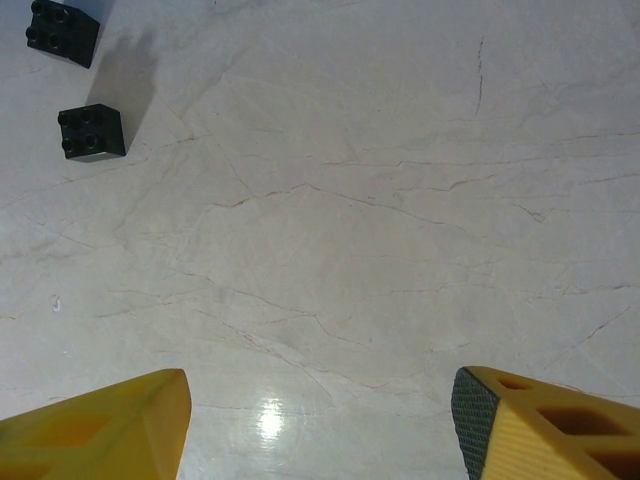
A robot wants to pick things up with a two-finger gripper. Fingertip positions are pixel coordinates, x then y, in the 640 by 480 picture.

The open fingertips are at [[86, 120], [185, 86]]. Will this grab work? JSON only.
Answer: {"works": false, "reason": "finger_hits_object"}

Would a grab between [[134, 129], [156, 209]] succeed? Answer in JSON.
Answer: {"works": false, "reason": "misses"}

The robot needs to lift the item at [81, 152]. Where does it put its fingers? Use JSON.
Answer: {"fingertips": [[78, 174], [116, 94]]}

